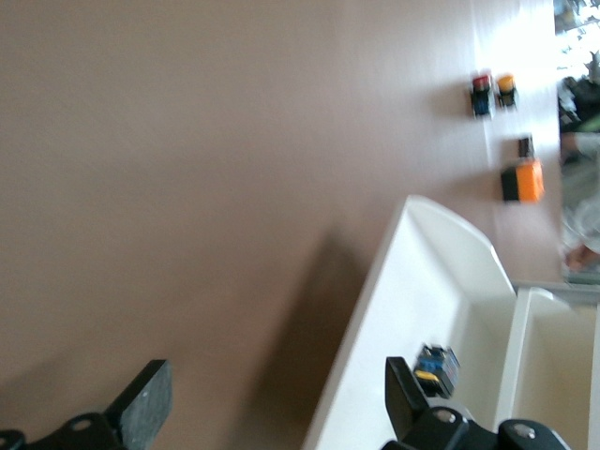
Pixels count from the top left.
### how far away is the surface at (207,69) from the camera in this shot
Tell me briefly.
Its depth is about 28.3 cm.

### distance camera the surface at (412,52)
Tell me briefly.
Roughly 51.6 cm.

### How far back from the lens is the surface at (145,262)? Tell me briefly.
About 25.1 cm.

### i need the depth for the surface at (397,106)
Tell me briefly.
Somewhere near 48.8 cm.

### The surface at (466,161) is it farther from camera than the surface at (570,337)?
Yes.

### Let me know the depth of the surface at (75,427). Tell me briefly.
Maybe 10.2 cm.

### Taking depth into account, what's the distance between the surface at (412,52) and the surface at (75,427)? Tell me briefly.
Looks like 56.2 cm.

